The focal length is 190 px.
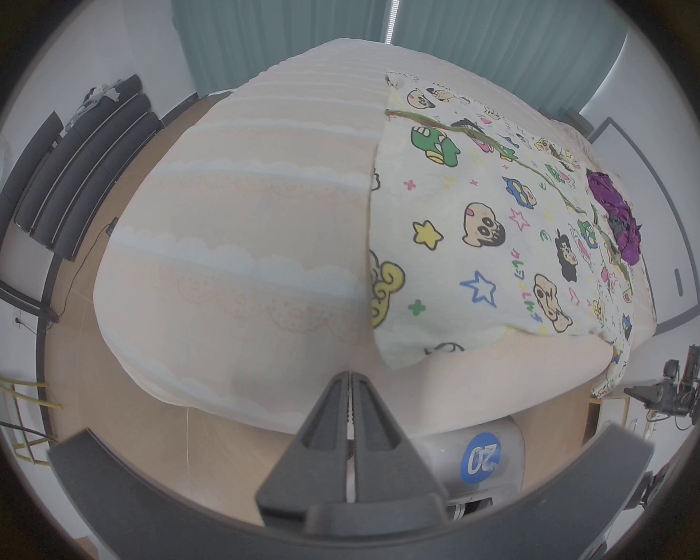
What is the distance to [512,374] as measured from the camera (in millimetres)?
91

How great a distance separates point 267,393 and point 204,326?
0.05m

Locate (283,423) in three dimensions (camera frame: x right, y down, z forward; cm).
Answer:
(-3.3, 7.2, 7.8)

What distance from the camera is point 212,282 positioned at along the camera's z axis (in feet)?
0.29

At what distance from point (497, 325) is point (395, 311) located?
68 mm

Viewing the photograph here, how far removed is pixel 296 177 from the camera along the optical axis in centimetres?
12.1

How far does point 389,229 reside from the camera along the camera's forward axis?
10.8 centimetres

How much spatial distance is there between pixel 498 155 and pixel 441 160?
116 millimetres

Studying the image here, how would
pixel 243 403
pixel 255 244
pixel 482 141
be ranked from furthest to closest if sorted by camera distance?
pixel 482 141, pixel 255 244, pixel 243 403

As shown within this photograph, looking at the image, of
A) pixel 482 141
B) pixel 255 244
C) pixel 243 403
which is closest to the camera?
pixel 243 403

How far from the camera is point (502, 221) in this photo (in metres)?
0.12

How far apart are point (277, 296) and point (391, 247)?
0.220 ft

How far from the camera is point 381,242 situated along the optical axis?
0.346 feet

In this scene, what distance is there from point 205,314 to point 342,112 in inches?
9.13

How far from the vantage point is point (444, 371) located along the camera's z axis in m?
0.09

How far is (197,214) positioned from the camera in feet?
0.34

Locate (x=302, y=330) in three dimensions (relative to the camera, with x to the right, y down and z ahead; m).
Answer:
(-0.022, 0.024, 0.088)

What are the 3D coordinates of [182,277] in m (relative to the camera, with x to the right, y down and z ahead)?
(-0.096, -0.002, 0.087)

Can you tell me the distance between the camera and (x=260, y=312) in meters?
0.09

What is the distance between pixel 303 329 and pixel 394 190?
0.10 metres

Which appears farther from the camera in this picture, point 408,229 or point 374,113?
point 374,113

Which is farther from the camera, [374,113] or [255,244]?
[374,113]
